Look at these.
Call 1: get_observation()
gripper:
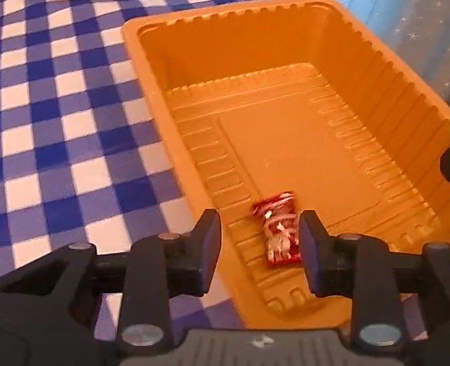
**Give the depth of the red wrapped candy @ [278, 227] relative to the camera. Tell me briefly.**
Depth: 27.1 centimeters.

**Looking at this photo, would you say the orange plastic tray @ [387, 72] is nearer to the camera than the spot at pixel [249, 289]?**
nope

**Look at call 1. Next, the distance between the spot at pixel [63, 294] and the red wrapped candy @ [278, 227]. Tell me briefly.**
Around 20.7 centimeters, point to point.

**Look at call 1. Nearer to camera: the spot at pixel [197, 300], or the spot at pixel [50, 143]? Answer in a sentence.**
Pretty sure it's the spot at pixel [197, 300].

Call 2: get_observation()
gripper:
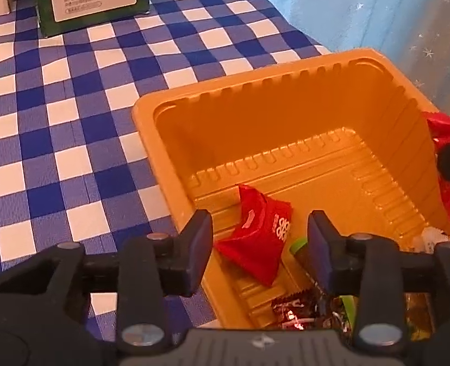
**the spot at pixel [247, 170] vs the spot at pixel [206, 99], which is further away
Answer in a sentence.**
That's the spot at pixel [247, 170].

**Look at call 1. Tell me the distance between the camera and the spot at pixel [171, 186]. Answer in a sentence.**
I'd estimate 30.0 centimeters.

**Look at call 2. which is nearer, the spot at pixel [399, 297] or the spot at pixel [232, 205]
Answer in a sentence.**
The spot at pixel [399, 297] sits closer.

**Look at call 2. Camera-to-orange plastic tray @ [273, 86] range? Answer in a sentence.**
It's about 29.0 centimeters away.

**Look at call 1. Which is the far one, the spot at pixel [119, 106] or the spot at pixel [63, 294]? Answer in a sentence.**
It's the spot at pixel [119, 106].

